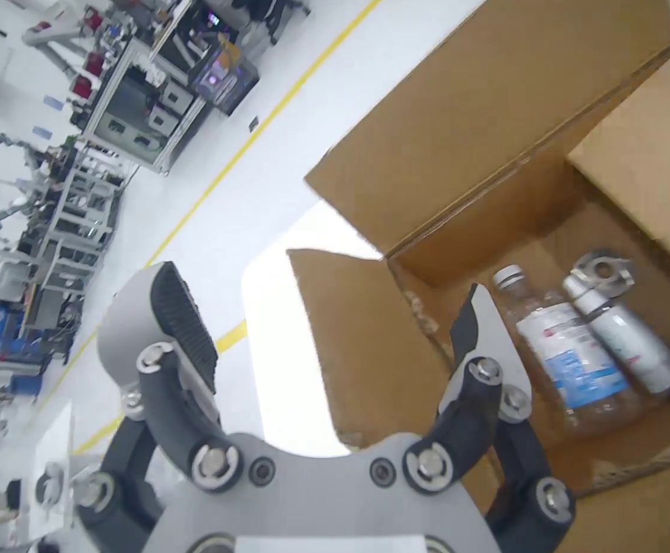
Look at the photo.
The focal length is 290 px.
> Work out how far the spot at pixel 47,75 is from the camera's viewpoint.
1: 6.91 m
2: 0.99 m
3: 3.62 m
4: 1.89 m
3
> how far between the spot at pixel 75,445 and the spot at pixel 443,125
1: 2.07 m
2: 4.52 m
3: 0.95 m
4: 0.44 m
2
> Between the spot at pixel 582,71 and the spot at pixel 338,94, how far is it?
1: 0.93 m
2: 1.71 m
2
